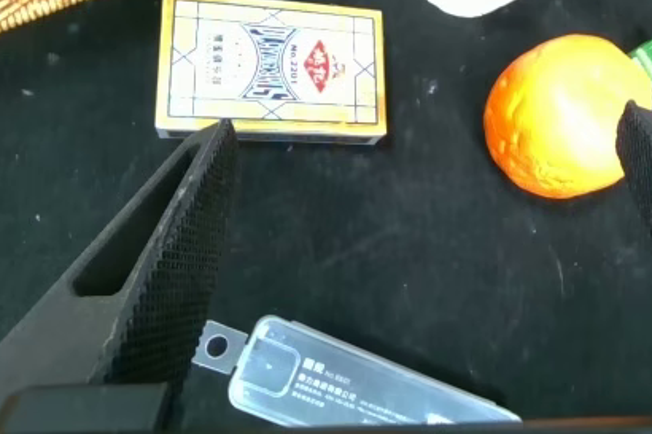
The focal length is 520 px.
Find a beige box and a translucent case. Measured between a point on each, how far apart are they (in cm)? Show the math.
Beige box: pixel (272, 65), depth ≈ 22.1 cm
Translucent case: pixel (364, 379), depth ≈ 20.6 cm
Gap in the image plane ≈ 13.4 cm
Depth gap = 22.1 - 20.6 = 1.5 cm
Total distance = √(gap in the image plane² + depth gap²) = √(13.4² + 1.5²) = 13.5 cm
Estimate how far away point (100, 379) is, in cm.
6.0
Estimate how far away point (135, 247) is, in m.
0.081
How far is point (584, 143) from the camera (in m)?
0.203
